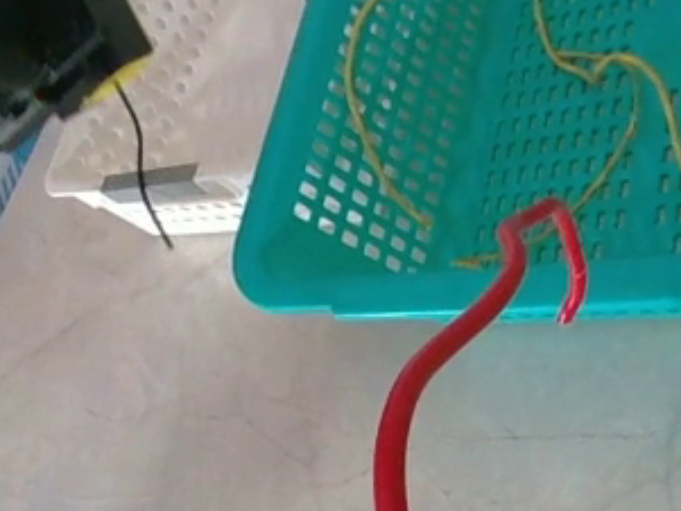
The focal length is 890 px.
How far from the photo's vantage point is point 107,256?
24.91 inches

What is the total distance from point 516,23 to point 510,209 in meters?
0.116

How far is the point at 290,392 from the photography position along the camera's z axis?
1.528 ft

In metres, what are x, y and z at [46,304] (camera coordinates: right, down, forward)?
(-0.211, 0.036, 0.654)

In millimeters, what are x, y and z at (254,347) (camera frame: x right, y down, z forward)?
(-47, 52, 499)

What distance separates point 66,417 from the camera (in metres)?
0.577

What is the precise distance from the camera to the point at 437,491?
0.384m

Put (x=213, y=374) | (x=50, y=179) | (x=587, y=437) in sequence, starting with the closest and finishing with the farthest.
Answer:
(x=587, y=437)
(x=213, y=374)
(x=50, y=179)

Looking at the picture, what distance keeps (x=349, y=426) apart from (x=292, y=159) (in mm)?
134

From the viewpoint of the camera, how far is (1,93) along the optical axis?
1.363 ft

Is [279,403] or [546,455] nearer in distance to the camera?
[546,455]

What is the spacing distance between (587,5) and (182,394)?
0.308 m

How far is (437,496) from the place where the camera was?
38.4 cm

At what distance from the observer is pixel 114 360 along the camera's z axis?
573 mm

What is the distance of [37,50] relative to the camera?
1.361ft

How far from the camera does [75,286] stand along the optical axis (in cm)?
64.1

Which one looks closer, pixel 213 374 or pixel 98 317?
pixel 213 374

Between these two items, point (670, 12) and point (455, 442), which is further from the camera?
point (670, 12)

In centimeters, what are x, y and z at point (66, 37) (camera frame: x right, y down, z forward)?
(-12.1, -9.7, 41.2)

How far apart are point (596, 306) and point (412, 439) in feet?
0.540

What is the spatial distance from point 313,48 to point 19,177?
0.512 meters

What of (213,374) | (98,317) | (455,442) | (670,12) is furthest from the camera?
(98,317)

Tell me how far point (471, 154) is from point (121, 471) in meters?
0.273
